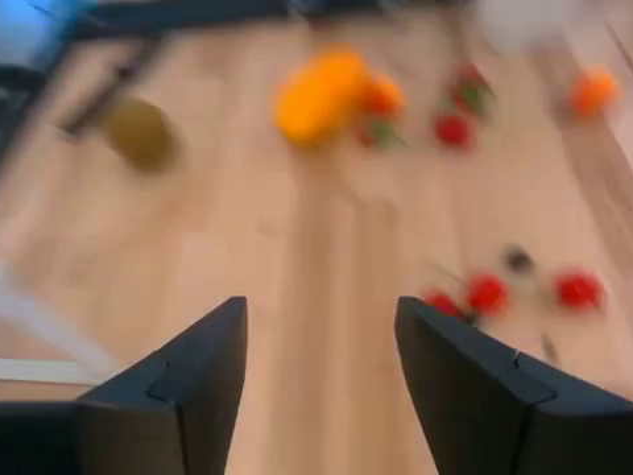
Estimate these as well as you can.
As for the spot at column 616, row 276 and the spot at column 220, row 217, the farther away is the spot at column 220, row 217.
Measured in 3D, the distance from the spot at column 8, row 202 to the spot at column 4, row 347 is 16.6 cm.
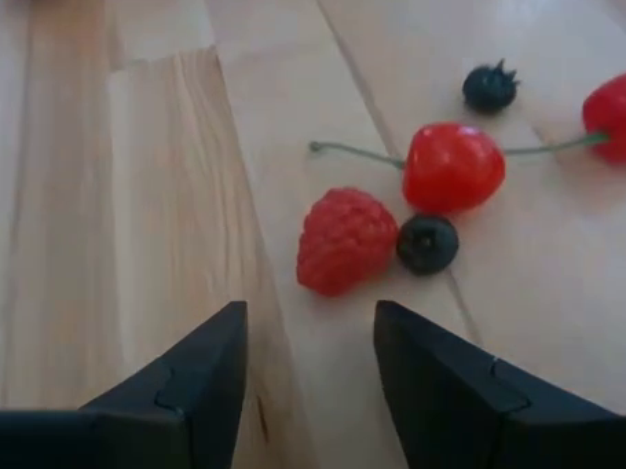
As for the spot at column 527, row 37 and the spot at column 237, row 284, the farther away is the spot at column 527, row 37.
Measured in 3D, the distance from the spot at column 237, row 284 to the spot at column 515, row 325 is 7.1 cm.
